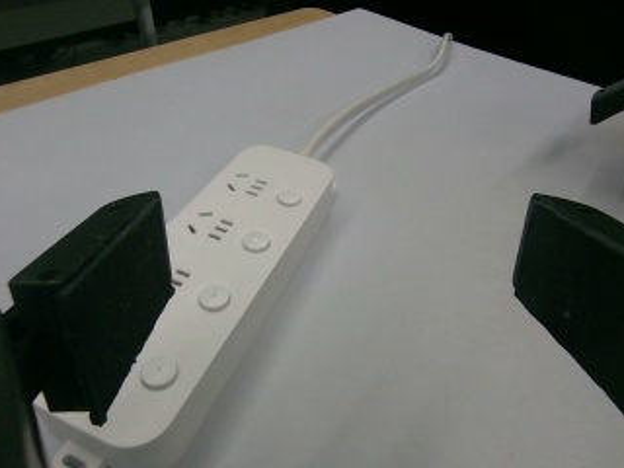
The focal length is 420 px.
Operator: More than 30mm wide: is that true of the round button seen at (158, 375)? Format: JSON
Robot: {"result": false}
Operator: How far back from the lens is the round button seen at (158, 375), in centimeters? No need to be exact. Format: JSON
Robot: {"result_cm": 17}
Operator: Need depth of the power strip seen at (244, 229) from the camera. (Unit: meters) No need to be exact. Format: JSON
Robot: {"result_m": 0.24}
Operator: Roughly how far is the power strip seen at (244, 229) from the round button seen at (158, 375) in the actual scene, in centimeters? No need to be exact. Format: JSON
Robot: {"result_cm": 9}
